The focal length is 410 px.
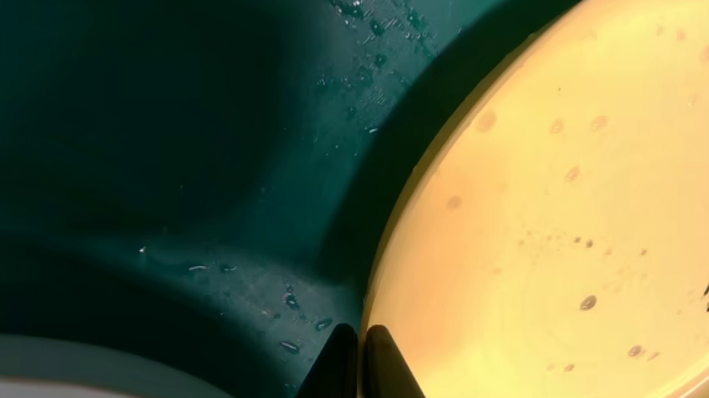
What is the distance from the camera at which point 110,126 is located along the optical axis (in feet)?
0.270

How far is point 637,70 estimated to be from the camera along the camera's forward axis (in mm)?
103

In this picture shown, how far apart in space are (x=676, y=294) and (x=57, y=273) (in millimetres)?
191

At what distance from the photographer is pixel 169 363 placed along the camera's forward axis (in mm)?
108

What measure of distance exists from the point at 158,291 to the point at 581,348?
0.139 metres

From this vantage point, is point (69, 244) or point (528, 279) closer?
point (69, 244)

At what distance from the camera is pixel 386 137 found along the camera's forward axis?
0.096 metres

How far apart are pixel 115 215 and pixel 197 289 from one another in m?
0.026

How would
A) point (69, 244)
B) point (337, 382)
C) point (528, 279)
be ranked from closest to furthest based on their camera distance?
point (337, 382), point (69, 244), point (528, 279)

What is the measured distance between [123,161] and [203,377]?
0.208ft

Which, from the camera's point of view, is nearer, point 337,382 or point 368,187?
point 337,382

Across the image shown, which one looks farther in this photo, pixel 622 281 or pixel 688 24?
pixel 622 281

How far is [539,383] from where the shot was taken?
0.468 ft

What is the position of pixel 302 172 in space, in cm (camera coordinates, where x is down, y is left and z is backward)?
(-0.6, 1.2, -9.5)

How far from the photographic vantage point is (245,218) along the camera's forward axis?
96 mm

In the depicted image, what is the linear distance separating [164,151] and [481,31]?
0.246 feet

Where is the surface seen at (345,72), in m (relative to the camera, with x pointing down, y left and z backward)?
(-0.027, 0.002, -0.088)

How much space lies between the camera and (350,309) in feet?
0.371

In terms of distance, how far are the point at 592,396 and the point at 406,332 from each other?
96 mm

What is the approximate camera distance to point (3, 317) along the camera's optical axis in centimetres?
9.3

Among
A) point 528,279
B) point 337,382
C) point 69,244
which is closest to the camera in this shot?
point 337,382

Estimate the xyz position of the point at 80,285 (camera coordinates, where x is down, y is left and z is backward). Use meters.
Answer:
(0.020, 0.064, -0.094)

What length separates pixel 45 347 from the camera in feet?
0.287
